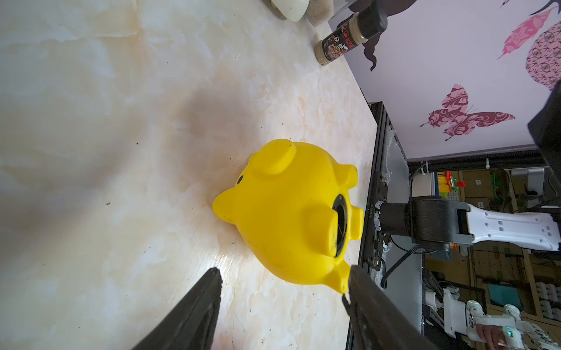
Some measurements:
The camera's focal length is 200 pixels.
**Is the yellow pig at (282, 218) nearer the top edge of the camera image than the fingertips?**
Yes.

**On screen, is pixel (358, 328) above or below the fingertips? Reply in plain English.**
In the image, pixel (358, 328) is below the fingertips.

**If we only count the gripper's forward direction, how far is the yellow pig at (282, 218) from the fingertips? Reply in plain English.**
Depth-wise, along the approach, the yellow pig at (282, 218) lies in front of the fingers by 4.2 cm.

